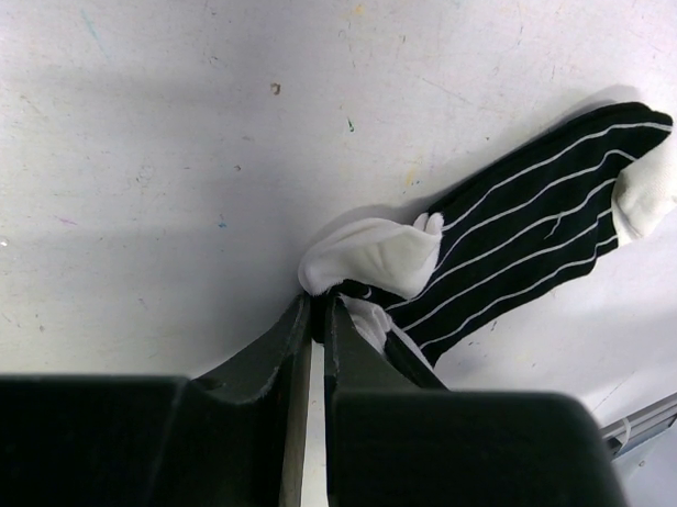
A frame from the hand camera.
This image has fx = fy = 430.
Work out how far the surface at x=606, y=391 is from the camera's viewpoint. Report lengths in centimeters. Estimated at 38.3 cm.
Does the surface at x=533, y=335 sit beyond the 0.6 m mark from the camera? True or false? false
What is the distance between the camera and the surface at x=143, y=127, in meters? The surface at x=143, y=127 sits about 0.101 m away.
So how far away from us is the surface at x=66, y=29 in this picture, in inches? The surface at x=66, y=29 sits about 3.4 in away.
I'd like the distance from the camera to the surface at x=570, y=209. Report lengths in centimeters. Looks like 18.8 cm.
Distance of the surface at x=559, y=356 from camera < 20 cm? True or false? false
